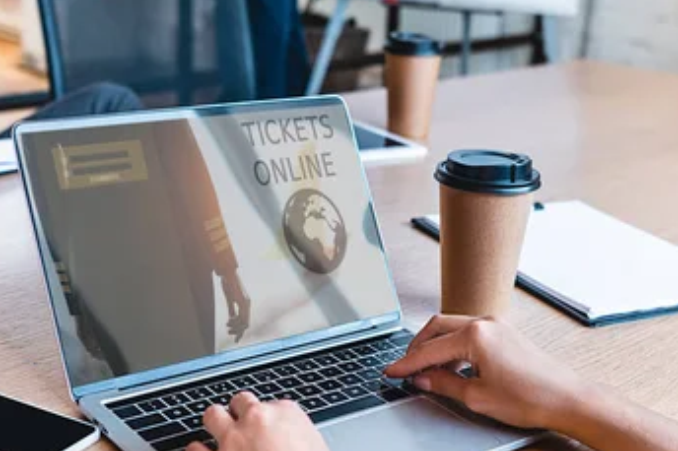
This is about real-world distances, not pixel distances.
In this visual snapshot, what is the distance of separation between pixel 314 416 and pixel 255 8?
6.88 feet

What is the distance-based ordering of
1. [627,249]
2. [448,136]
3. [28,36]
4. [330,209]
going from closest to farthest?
[330,209] < [627,249] < [448,136] < [28,36]

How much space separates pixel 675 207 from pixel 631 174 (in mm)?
138

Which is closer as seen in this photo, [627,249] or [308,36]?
[627,249]

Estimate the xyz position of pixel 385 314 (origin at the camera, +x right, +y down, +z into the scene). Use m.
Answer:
(0.04, 0.08, 0.88)

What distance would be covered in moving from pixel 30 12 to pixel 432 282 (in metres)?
4.20

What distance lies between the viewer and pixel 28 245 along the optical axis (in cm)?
104

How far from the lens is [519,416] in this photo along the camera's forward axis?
72 centimetres

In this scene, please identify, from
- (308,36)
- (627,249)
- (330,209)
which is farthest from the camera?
(308,36)

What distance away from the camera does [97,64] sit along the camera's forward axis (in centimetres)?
178

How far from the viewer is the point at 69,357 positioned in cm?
72

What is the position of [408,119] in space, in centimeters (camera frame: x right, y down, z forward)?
(10, -16, 150)

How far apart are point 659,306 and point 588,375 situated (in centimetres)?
17

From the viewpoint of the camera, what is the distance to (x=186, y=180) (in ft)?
2.63

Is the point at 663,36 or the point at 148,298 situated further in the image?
the point at 663,36

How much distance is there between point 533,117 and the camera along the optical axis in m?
1.70

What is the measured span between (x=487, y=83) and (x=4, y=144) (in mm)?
970

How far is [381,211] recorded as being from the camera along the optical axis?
1.21m

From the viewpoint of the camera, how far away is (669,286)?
3.31 ft

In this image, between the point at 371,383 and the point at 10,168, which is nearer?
the point at 371,383

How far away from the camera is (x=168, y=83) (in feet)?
6.20

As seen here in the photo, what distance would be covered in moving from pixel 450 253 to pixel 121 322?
29 centimetres

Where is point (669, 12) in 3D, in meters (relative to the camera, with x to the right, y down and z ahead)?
(1.21, -0.78, 3.74)
